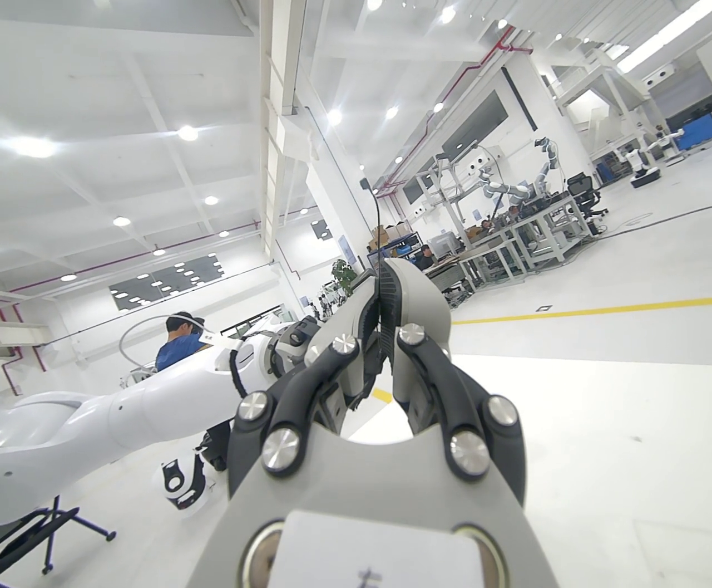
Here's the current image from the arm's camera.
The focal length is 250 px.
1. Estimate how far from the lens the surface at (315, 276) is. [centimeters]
About 657.6 centimeters.
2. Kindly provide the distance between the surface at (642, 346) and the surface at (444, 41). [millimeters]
I'd say 4903 millimeters.
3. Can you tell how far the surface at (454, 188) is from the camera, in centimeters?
The surface at (454, 188) sits about 473.5 centimeters away.
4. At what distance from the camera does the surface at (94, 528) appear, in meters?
I'd estimate 2.348 meters.
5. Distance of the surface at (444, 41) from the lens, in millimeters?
I'd estimate 3986 millimeters.
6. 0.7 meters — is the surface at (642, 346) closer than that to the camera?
nope
